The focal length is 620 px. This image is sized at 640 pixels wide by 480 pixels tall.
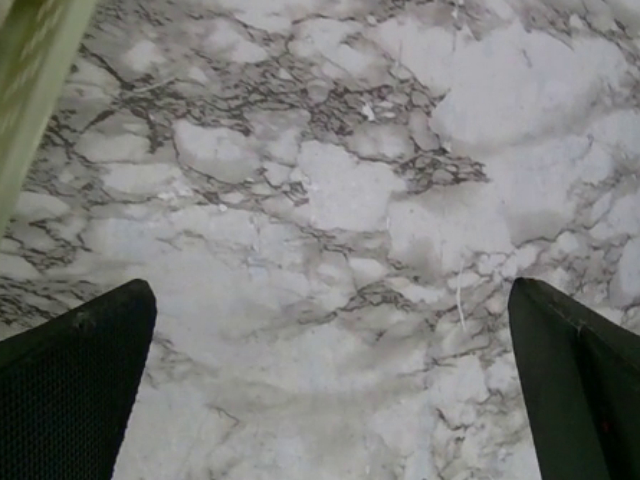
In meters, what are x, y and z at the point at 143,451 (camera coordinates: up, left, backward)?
(-0.084, 0.070, -0.257)

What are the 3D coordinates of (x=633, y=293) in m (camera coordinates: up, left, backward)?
(-0.039, -0.227, -0.437)

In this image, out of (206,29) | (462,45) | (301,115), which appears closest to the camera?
(206,29)

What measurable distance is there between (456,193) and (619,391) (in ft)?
0.86

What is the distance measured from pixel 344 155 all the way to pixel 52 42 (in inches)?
6.46

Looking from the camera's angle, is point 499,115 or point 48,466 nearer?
point 48,466

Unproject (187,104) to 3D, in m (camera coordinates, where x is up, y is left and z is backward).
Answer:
(0.057, 0.055, -0.262)

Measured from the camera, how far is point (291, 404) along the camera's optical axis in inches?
11.48

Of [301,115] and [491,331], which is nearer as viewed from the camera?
[301,115]

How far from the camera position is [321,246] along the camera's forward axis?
11.74 inches

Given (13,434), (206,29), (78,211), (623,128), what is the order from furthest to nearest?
(623,128), (206,29), (78,211), (13,434)

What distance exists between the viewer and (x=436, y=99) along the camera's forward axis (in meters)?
0.33

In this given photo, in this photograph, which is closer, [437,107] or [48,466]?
[48,466]

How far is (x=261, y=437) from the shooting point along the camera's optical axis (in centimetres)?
28.4

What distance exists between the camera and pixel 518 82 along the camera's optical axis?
36.8 cm

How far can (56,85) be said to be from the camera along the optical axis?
0.16 meters

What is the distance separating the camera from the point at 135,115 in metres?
0.25

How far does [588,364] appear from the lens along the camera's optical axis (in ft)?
0.33

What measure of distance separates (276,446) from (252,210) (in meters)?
0.11

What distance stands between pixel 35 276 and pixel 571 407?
0.641 ft

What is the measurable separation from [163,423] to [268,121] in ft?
0.45

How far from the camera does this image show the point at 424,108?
0.33 m

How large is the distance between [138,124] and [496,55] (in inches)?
8.50
